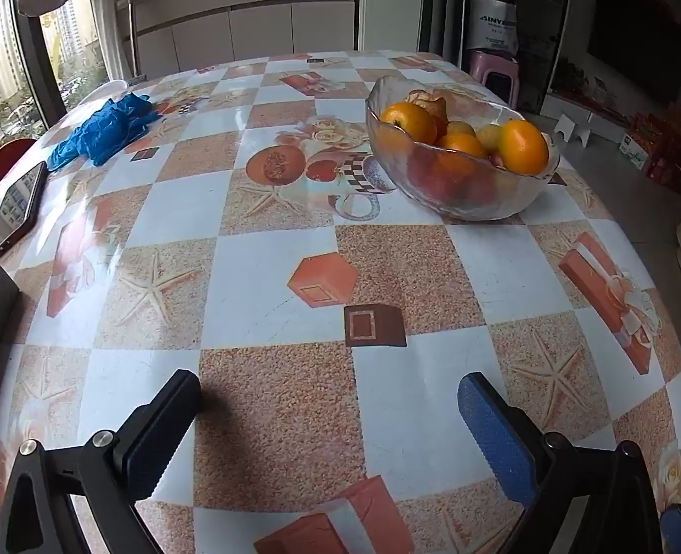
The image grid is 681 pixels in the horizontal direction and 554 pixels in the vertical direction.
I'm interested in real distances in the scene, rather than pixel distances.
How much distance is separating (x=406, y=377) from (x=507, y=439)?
0.051 m

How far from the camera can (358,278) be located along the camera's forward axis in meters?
0.143

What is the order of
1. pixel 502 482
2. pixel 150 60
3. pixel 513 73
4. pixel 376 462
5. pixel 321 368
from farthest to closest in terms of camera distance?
pixel 513 73, pixel 150 60, pixel 321 368, pixel 376 462, pixel 502 482

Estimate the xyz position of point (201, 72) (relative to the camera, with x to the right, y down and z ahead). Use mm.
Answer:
(-221, -335, 384)

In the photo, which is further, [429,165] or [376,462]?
[429,165]

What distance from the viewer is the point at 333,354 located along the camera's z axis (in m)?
0.120

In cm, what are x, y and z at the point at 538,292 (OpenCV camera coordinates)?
(10.6, 0.7, 14.1)

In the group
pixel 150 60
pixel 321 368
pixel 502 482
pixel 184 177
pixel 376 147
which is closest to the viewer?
pixel 502 482

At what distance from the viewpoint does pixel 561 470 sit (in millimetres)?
49

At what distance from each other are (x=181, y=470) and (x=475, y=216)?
0.610 ft

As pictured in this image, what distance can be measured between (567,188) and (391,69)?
0.300 meters

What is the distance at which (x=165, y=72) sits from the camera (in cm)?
108.4

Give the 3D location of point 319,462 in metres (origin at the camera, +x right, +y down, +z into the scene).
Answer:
(-0.007, 0.065, 0.094)

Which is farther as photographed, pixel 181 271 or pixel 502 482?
pixel 181 271

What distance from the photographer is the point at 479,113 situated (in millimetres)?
191

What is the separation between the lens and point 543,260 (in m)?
0.155

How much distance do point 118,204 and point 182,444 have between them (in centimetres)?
17.6

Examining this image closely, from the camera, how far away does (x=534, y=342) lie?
0.406ft

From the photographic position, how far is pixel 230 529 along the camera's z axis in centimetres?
7.5

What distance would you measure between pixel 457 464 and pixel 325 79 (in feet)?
1.287

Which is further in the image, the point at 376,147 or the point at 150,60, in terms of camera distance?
the point at 150,60

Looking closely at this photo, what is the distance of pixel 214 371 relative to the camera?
112mm

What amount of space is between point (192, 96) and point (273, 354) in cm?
35.9
